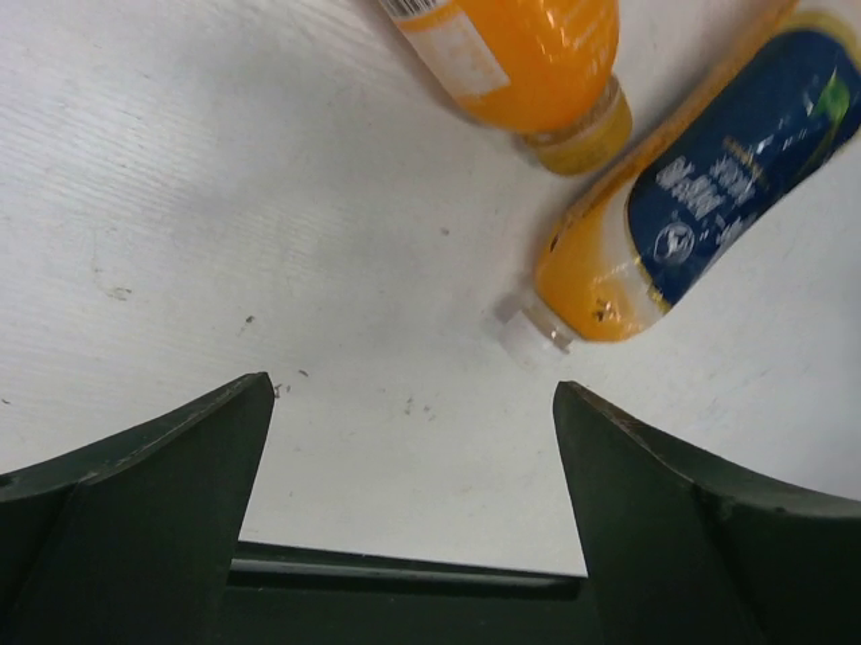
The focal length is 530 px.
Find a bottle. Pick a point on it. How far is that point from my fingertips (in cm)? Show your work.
Where the fingertips would meet: pixel (409, 389), depth ≈ 14.9 cm
Bottle: pixel (775, 110), depth ≈ 19.4 cm
Ahead = object depth − fingertip depth = 19.4 − 14.9 = 4.5 cm
Right of the fingertips ≈ 13.4 cm
Down from the fingertips ≈ -9.8 cm
Straight-line distance = √(ahead² + right² + down²) = √(4.5² + 13.4² + (-9.8)²) = 17.2 cm
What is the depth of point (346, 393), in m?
0.273
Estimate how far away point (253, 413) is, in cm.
13.8
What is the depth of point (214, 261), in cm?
22.2
